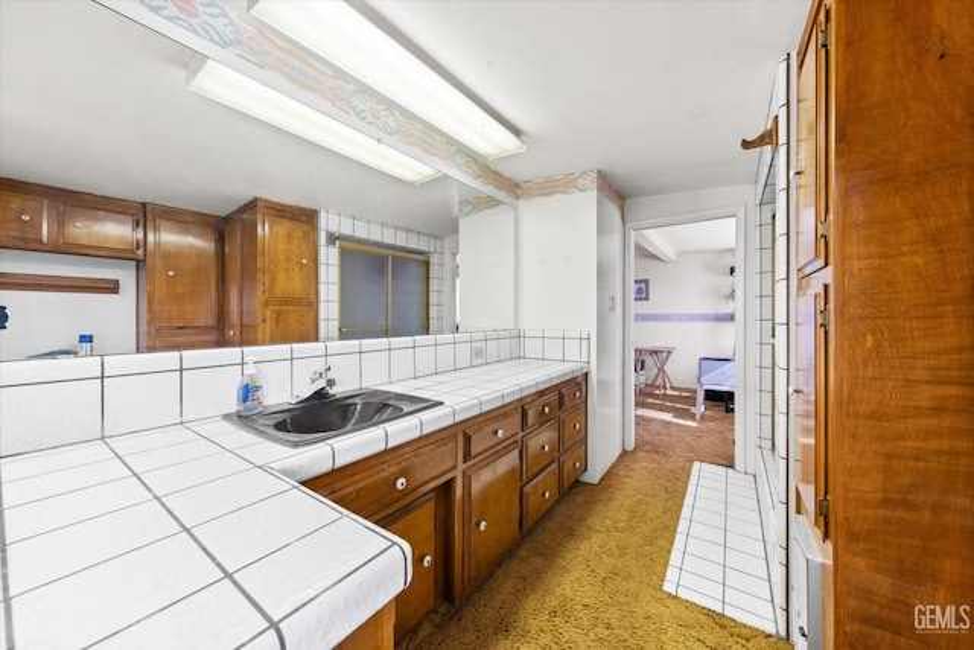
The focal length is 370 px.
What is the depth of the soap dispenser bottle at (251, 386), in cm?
115.5
